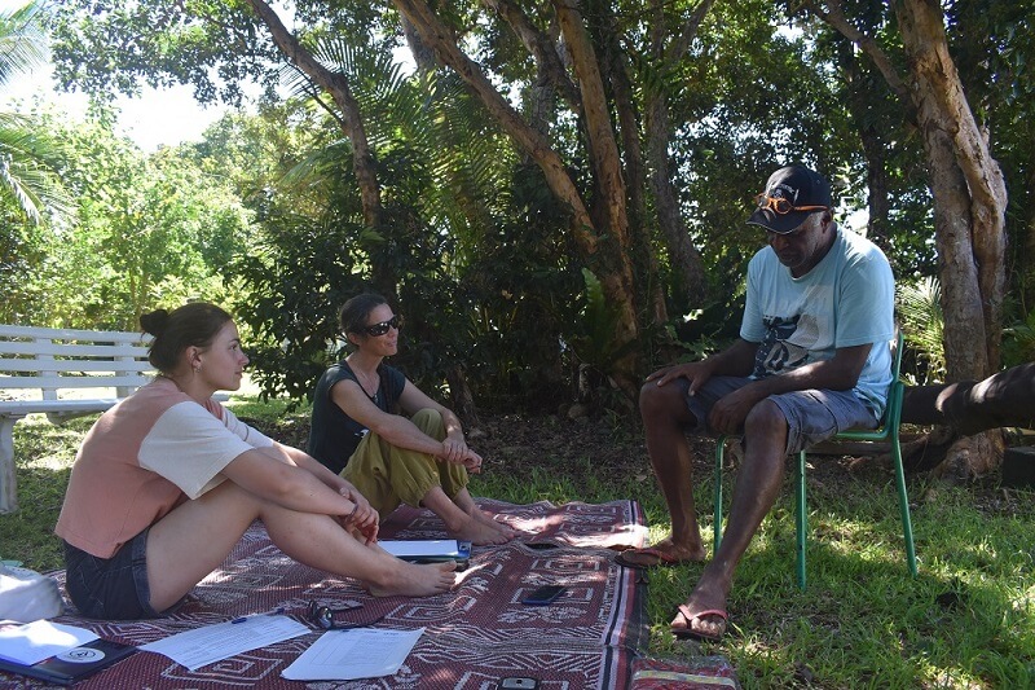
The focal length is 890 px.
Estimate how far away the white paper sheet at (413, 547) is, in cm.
409.4
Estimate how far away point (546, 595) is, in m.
3.55
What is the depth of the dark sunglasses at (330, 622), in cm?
318.6
